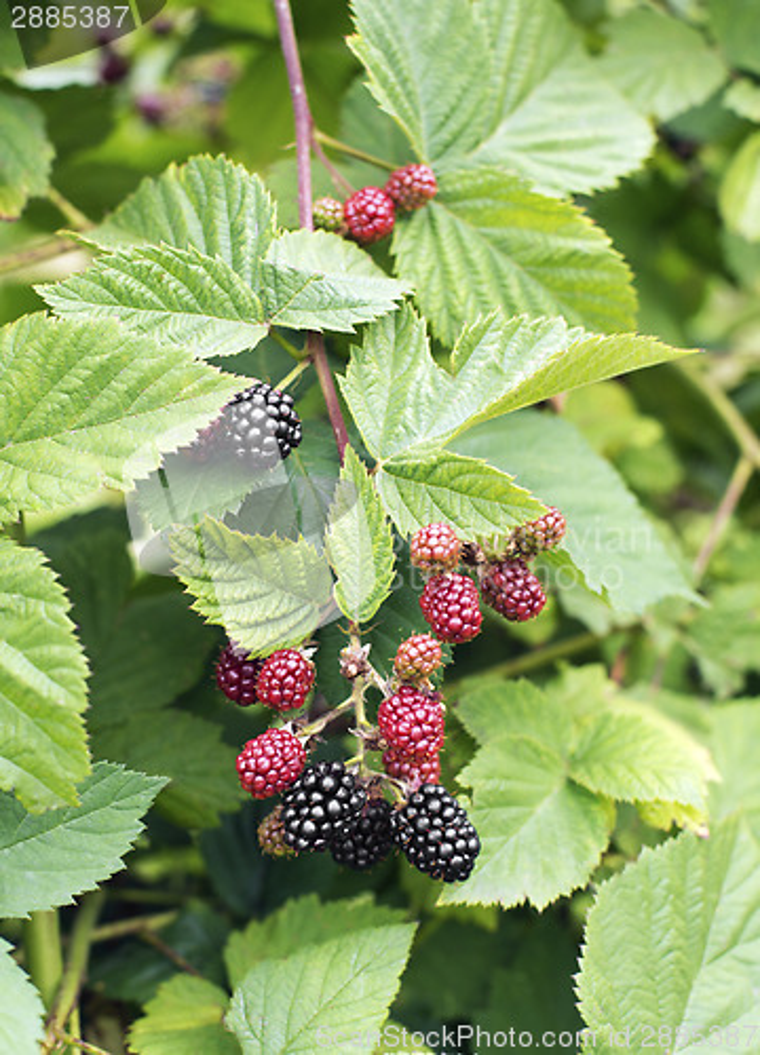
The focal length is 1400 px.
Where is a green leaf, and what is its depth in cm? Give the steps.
Location: (231, 292)
Opposite edges: (45, 296), (404, 288)
Apparent size = √((404 - 45)² + (296 - 288)²) = 359 px
True size ≈ 8.3 cm
Distance = focal length × true size / apparent size = 1400 × 8.3 / 359 = 32.4 cm
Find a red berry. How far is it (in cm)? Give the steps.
Location: (412, 722)
Opposite edges: (393, 695), (433, 754)
Apparent size = √((433 - 393)² + (754 - 695)²) = 71 px
True size ≈ 1.5 cm
Distance = focal length × true size / apparent size = 1400 × 1.5 / 71 = 29.6 cm
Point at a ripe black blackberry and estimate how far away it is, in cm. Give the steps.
Location: (435, 834)
Opposite edges: (412, 796), (465, 878)
Apparent size = √((465 - 412)² + (878 - 796)²) = 98 px
True size ≈ 2.2 cm
Distance = focal length × true size / apparent size = 1400 × 2.2 / 98 = 31.4 cm
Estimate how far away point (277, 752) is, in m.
0.307
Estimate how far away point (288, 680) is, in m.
0.306
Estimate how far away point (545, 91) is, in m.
0.428
